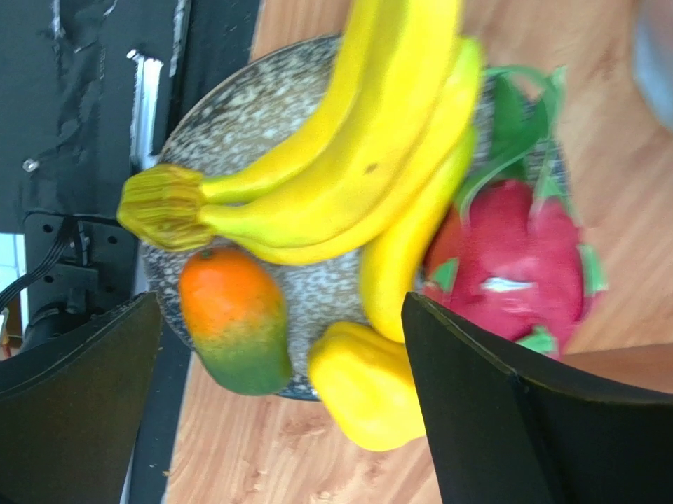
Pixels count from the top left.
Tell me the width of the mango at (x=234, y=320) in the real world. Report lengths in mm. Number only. 60
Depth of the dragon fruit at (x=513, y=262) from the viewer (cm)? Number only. 22.5
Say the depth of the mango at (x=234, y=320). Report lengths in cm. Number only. 26.9
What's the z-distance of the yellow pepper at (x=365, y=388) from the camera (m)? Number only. 0.298
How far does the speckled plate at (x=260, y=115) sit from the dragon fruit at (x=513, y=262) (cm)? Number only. 15.6
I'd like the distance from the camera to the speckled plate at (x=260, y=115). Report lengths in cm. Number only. 25.6
